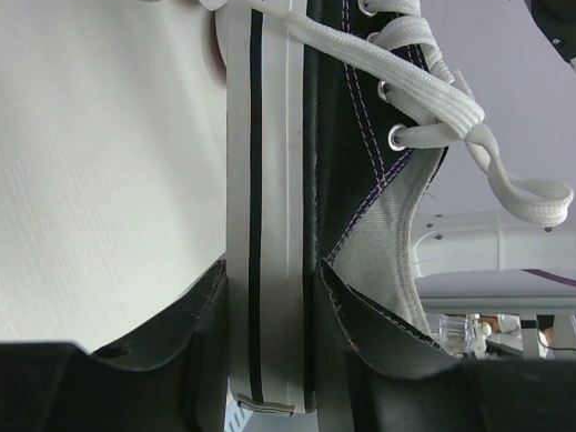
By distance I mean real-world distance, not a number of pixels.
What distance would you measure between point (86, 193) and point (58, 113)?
0.181 ft

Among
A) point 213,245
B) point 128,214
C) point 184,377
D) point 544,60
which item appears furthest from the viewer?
point 544,60

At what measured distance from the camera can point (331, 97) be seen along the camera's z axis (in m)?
0.142

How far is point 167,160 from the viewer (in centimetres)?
37.3

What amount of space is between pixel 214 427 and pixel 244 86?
0.296 ft

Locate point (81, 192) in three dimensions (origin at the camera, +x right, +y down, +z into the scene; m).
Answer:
(-0.141, -0.016, 0.287)

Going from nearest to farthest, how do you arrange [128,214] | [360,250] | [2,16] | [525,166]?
[360,250] < [2,16] < [128,214] < [525,166]

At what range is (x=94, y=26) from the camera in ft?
1.017

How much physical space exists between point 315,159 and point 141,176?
24.9cm

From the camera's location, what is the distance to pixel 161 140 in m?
0.369

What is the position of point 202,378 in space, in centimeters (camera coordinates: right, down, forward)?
(-1.5, 2.8, 7.6)

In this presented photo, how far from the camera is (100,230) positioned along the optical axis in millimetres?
300

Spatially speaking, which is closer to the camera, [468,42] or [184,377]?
[184,377]

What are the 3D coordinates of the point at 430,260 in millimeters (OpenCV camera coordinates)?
(153, 48, 476)

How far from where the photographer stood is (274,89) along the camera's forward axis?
126 millimetres

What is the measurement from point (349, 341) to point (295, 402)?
0.197ft

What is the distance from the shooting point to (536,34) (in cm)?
65.2

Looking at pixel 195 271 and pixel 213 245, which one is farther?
pixel 213 245

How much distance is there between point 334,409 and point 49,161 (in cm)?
25.9

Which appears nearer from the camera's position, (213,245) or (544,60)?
(213,245)

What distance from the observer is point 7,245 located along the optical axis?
0.779ft

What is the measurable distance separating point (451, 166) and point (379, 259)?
655 millimetres

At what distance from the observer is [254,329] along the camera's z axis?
12.5 centimetres
